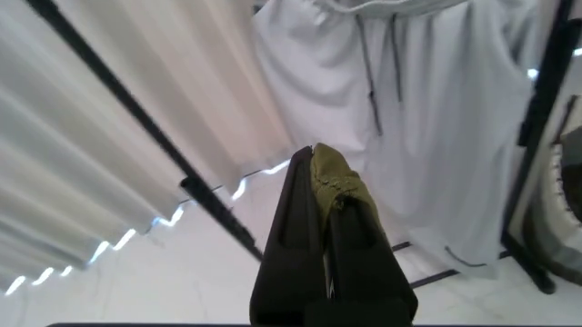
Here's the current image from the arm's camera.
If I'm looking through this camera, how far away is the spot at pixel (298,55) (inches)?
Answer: ~19.4 inches
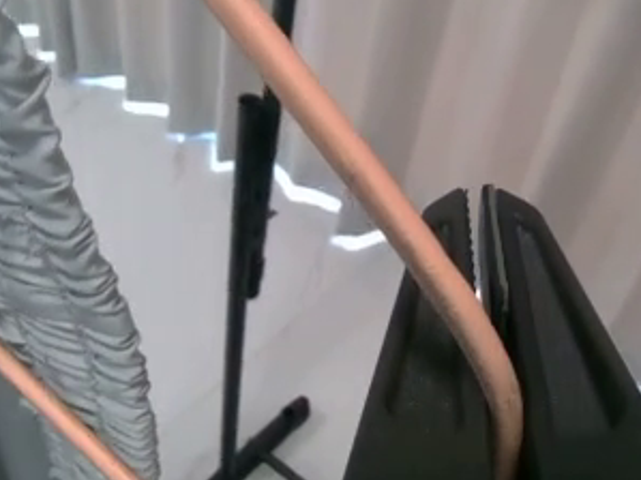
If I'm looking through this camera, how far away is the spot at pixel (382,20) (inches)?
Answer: ~52.5 inches
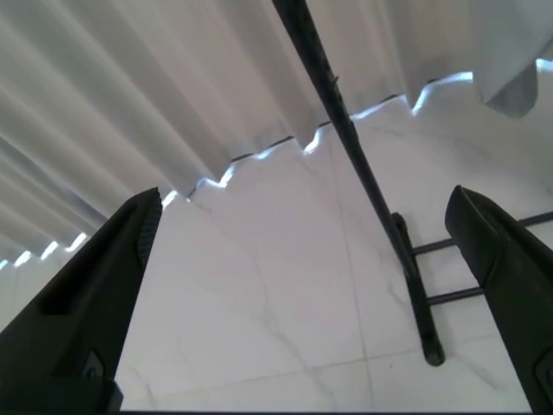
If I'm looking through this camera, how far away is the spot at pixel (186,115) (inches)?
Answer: ~52.9 inches
